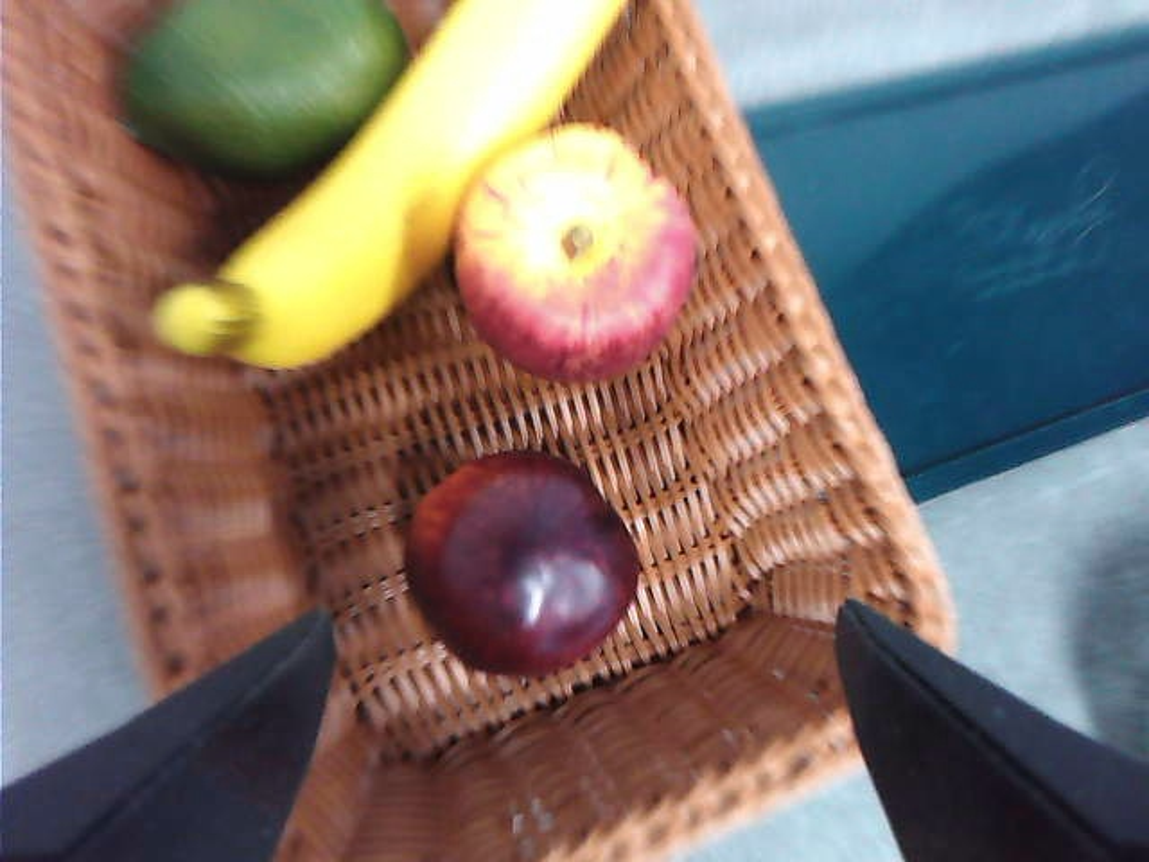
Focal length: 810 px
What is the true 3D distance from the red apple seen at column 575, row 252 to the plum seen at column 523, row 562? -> Looks like 8.4 cm.
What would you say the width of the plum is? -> I'd say 5.5 cm.
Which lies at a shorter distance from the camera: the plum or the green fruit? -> It looks like the plum is nearer.
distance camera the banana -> I'd estimate 23.3 cm.
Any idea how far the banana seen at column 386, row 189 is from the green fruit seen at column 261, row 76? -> approx 4.7 cm
